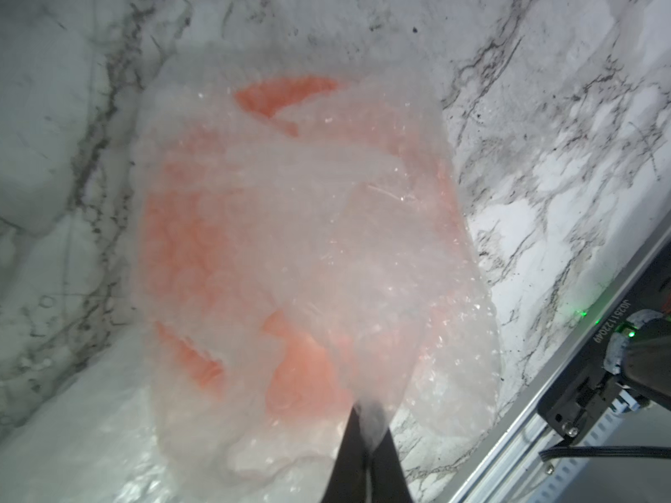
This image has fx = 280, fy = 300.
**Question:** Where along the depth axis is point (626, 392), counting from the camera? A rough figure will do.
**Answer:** Roughly 25 cm.

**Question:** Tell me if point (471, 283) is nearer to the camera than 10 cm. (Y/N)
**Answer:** N

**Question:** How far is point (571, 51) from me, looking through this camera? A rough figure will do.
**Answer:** Somewhere near 16 cm.

